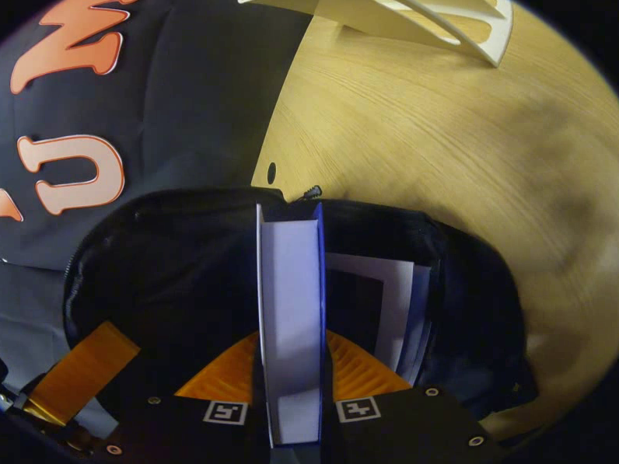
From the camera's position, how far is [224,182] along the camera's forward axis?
66.6cm

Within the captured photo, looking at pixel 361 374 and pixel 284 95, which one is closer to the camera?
pixel 361 374

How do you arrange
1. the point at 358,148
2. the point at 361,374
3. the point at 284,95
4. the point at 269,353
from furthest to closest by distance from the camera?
the point at 284,95 > the point at 358,148 > the point at 269,353 > the point at 361,374

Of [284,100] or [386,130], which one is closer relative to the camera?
[386,130]

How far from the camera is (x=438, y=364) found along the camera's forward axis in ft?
0.464

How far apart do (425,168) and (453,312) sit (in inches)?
5.53

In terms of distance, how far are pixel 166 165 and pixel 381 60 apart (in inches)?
21.09

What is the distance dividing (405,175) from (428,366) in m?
0.193

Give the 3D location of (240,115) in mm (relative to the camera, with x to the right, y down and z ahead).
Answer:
(-154, -312, 509)

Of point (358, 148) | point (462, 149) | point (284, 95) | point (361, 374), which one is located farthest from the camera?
point (284, 95)

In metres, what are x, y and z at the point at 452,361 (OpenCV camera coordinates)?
(0.109, 0.106, 0.138)

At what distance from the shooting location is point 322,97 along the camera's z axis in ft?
1.155

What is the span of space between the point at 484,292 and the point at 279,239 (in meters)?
0.146

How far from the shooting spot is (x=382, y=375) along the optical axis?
3.51 inches

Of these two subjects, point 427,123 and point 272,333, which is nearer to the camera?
point 272,333

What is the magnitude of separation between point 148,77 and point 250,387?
1.837 ft

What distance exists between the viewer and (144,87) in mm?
331

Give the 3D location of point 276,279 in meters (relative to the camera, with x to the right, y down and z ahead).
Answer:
(-0.017, 0.028, 0.125)

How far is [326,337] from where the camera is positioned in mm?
131

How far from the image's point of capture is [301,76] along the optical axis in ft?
1.344

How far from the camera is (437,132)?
184 millimetres

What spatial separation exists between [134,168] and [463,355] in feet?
2.286

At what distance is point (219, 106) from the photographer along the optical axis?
1.520 ft
